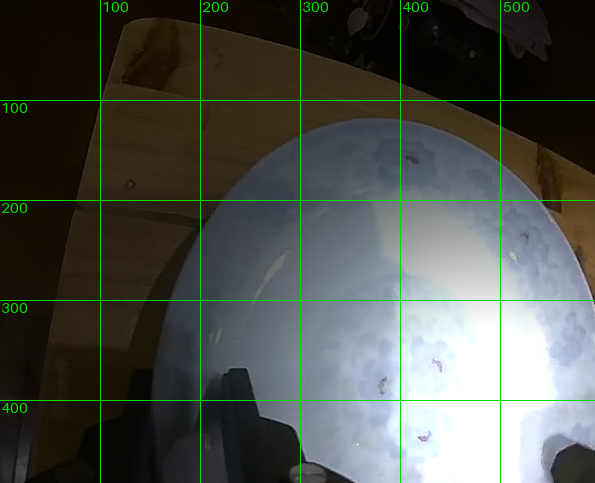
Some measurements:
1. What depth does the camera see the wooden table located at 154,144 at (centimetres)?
Estimated at 15.2 cm.
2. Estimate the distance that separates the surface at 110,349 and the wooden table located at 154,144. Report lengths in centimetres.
Around 7.0 cm.
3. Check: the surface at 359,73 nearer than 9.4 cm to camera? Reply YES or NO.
NO
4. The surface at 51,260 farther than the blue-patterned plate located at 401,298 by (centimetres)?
Estimated 57.3 cm.
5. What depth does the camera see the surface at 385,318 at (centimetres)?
The depth is 15.5 cm.
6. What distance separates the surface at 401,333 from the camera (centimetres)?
About 15.6 cm.
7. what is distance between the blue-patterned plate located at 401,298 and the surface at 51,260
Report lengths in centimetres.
~73.1 cm
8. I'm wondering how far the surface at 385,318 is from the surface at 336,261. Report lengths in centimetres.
~2.6 cm
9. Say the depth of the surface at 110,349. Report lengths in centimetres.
12.5 cm or so.
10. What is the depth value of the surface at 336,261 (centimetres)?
The camera is 15.2 cm from the surface at 336,261.
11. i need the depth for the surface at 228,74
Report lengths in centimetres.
It's about 17.4 cm away.
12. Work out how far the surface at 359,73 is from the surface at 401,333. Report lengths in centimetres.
Roughly 11.4 cm.
